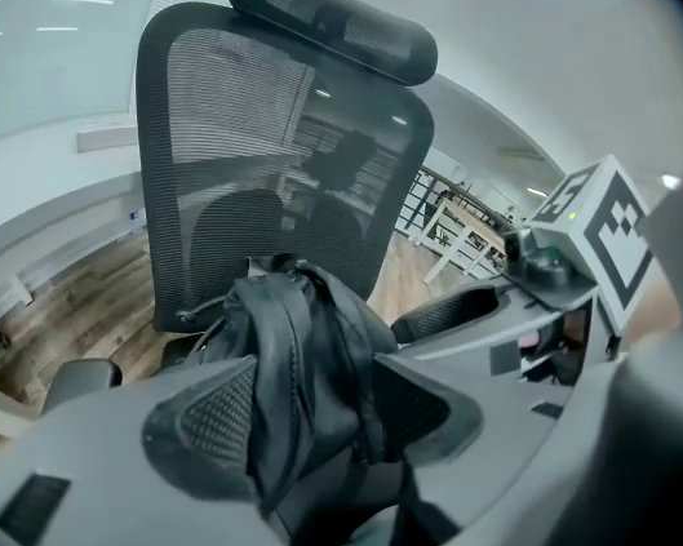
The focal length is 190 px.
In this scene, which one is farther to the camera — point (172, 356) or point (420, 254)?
point (420, 254)

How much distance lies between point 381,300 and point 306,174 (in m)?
1.25

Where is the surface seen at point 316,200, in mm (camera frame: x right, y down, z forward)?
(-39, -120, 306)

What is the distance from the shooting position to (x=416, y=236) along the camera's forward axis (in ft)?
8.37

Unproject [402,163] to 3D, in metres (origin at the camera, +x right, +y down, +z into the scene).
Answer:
(0.128, -0.220, 0.356)

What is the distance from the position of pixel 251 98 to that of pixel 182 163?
127mm

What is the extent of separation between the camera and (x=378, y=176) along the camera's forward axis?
0.35 m

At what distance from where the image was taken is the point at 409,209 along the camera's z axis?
2637mm

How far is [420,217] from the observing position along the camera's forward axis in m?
2.67

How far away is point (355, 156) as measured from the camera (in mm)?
307

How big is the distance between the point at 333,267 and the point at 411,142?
30.2 centimetres

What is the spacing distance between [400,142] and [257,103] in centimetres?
27.0

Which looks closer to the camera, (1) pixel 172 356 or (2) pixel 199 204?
(2) pixel 199 204

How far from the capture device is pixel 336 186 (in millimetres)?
314

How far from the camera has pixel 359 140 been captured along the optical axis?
29.5 centimetres

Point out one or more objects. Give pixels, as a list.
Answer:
- strap (276, 355)
- bag (333, 316)
- mesh backrest (252, 121)

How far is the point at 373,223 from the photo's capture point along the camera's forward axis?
0.39 m

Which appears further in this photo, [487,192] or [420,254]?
[487,192]
